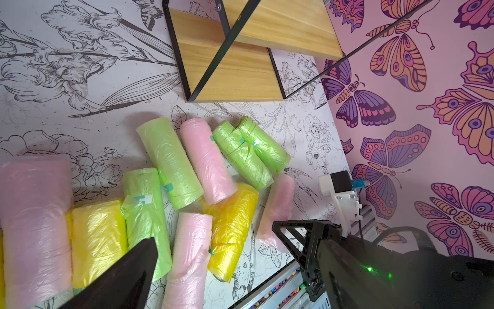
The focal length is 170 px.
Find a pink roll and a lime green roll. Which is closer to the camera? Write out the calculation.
Pink roll: pixel (218, 183), depth ≈ 29.0 cm
Lime green roll: pixel (275, 157), depth ≈ 37.5 cm
Depths: 29.0 < 37.5
Closer to the camera: pink roll
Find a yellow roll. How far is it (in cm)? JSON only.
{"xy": [232, 213], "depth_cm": 29.1}
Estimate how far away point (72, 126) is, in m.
0.243
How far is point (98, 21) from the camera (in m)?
0.294
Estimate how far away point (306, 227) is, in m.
0.259
